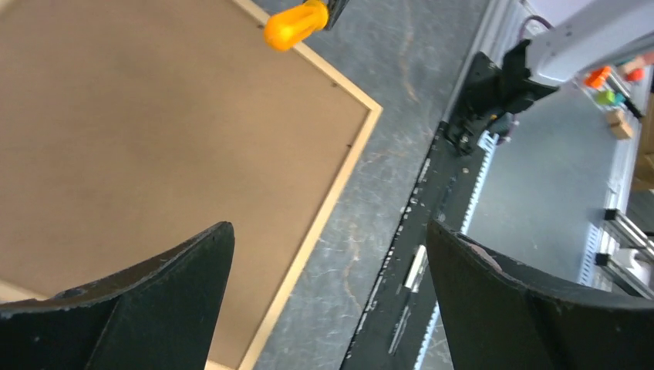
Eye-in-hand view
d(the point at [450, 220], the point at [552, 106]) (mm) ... 399
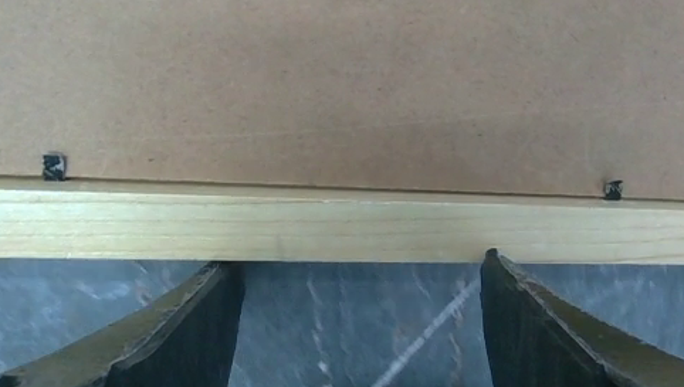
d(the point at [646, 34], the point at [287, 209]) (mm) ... 94
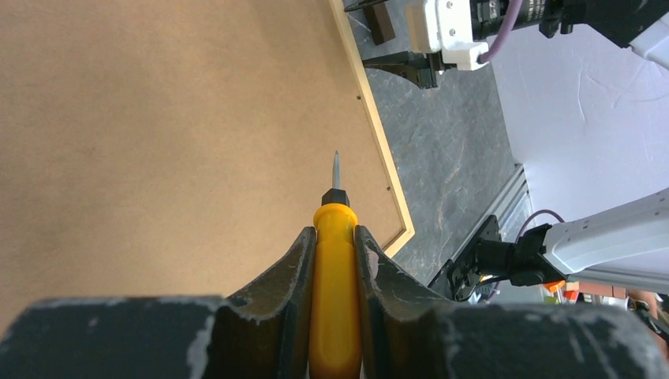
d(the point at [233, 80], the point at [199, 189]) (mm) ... 103
